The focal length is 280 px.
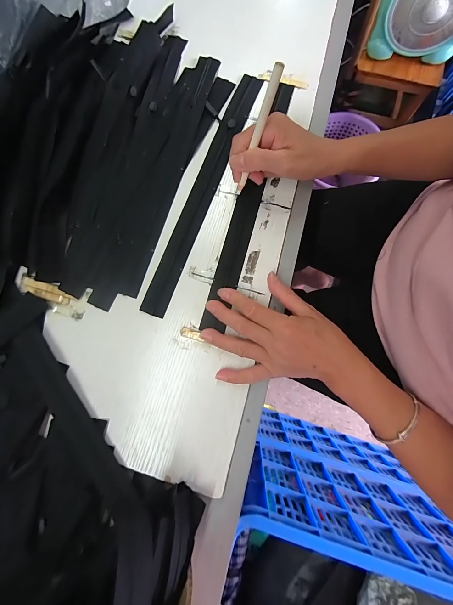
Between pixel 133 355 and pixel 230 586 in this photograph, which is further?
pixel 230 586

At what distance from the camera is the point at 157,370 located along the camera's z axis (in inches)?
13.31

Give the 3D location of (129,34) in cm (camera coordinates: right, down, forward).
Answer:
(-14.6, -40.3, 35.9)

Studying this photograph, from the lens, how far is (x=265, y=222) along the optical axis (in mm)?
337

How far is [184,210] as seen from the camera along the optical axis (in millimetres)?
342

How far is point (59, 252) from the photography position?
1.119 ft

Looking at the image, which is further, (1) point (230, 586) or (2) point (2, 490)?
(1) point (230, 586)

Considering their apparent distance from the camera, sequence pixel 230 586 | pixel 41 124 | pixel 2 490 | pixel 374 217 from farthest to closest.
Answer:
pixel 230 586, pixel 374 217, pixel 41 124, pixel 2 490

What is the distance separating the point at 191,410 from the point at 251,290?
0.151 meters

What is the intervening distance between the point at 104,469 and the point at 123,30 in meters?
0.586

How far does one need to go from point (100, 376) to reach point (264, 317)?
0.661 ft

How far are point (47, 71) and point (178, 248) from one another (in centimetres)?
29.1

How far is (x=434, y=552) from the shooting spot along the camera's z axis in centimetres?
53.1

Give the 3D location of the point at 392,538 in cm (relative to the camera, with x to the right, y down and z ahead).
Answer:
(28.8, 39.6, 53.6)

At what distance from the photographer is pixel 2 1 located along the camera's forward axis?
295 millimetres

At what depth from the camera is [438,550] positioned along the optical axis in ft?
1.764

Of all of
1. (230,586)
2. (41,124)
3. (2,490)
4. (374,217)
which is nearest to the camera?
(2,490)

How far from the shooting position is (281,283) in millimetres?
321

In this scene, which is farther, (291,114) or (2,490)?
(291,114)

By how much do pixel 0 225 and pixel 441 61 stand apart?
3.389ft

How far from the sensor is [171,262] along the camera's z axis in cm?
34.2

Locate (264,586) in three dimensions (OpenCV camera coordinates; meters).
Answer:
(0.079, 0.559, 0.652)

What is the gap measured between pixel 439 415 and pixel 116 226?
44.1cm
